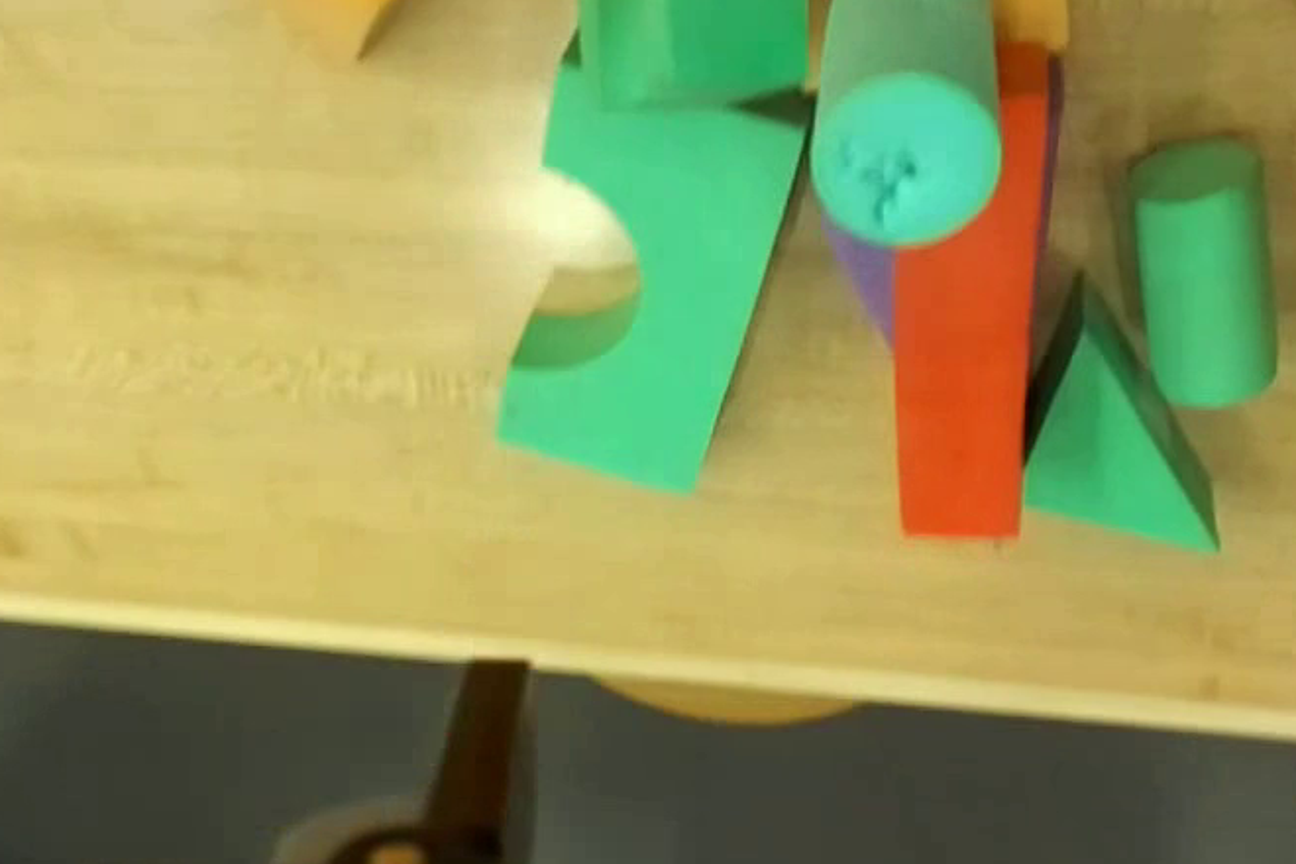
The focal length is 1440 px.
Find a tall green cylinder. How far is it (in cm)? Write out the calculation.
Position in the image: (1200, 248)
Endpoints: (1194, 142), (1217, 408)
Size in the image = √((1217 - 1194)² + (408 - 142)²) = 267 px
Actual size ≈ 7.9 cm
Depth = focal length × actual size / size in the image = 1440 × 7.9 / 267 = 42.6 cm
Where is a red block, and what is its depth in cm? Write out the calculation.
Position in the image: (972, 271)
Endpoints: (896, 283), (1033, 295)
Size in the image = √((1033 - 896)² + (295 - 283)²) = 138 px
Actual size ≈ 3.7 cm
Depth = focal length × actual size / size in the image = 1440 × 3.7 / 138 = 38.6 cm
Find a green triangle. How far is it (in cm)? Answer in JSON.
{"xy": [1112, 474], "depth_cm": 46.7}
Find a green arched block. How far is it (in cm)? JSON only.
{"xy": [625, 370], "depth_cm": 47.9}
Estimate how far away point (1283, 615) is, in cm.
54.5
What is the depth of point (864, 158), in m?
0.28
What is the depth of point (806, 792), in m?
2.28
